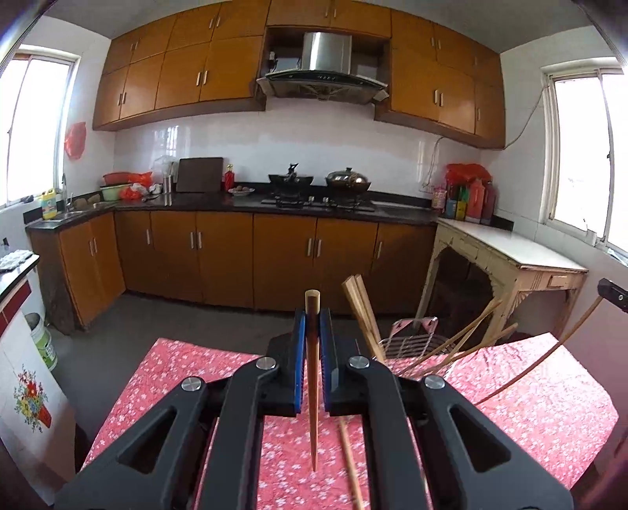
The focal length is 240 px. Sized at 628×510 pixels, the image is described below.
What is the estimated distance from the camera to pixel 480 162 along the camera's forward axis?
180.2cm

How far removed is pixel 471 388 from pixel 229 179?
1.932m

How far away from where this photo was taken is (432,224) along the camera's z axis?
4.700ft

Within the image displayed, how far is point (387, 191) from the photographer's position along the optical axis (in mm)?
1918

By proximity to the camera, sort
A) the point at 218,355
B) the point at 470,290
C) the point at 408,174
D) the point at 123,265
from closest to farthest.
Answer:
the point at 218,355, the point at 470,290, the point at 123,265, the point at 408,174

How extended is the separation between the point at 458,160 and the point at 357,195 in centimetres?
114.4

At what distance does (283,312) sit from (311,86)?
5.222 feet

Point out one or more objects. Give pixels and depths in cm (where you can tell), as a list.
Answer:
- tablecloth (171,363): 39.2 cm
- dark chopstick (313,376)

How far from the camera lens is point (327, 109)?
168.1cm

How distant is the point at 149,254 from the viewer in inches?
57.17

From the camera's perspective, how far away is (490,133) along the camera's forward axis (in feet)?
4.542

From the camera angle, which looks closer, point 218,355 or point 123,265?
point 218,355

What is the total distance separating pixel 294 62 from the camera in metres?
1.517

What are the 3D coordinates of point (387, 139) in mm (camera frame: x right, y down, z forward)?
(607, -947, 1770)

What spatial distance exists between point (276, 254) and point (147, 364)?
1.133m

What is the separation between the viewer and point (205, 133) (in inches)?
67.22

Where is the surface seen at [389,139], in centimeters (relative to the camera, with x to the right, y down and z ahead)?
(62.4, -95.2, 176.8)

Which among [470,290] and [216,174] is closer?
[470,290]
